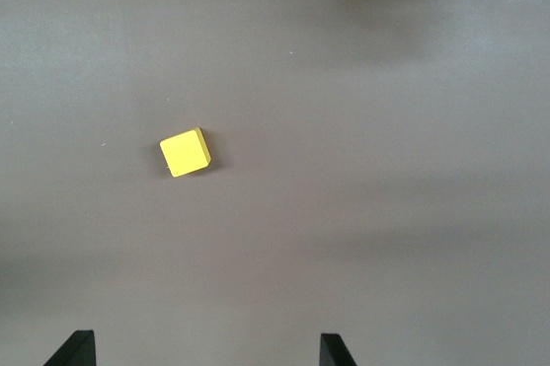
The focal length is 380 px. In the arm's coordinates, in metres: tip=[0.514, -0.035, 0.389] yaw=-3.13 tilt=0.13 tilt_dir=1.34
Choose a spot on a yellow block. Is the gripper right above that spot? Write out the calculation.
Yellow block: pixel (185, 150)
Spot straight below the gripper: (234, 179)
Gap right in the image: about -0.061 m
Gap up in the image: about 0.047 m
Image right, in the arm's axes = (cos(yaw), sin(yaw)) = (cos(-3.13), sin(-3.13)) = (-1.000, -0.012)
Image up, in the arm's axes = (-sin(yaw), cos(yaw)) = (0.012, -1.000)
Move = gap right * image right + gap up * image up = -0.061 * (-1.000, -0.012) + 0.047 * (0.012, -1.000) = (0.062, -0.046) m
Target = tip + move = (0.514, -0.035) + (0.062, -0.046) = (0.576, -0.081) m
Length of the move = sqrt(0.062^2 + (-0.046)^2) = 0.077 m
Lined up (within 0.02 m)? 0.077 >= 0.02, so no
